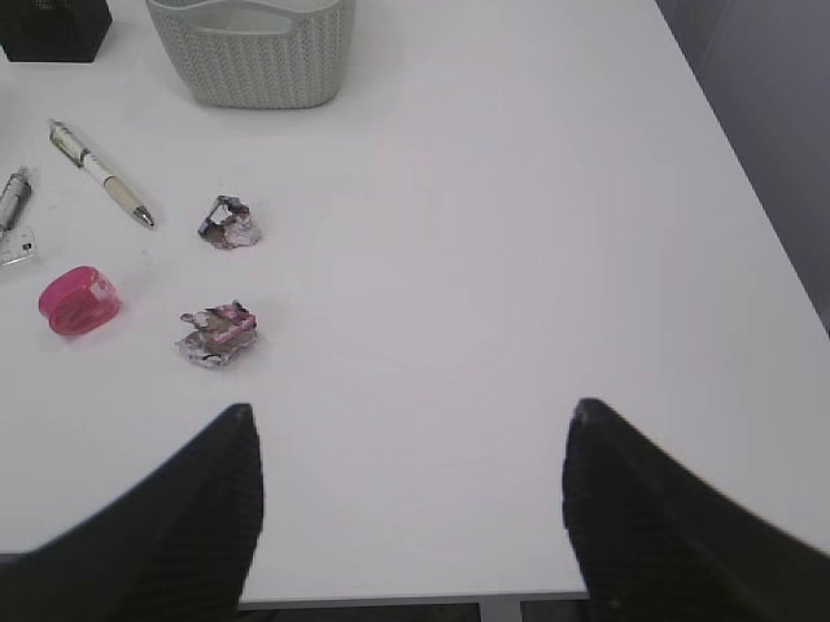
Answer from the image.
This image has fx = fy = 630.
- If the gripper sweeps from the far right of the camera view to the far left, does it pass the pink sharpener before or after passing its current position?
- After.
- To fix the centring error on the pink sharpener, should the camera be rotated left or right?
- Left.
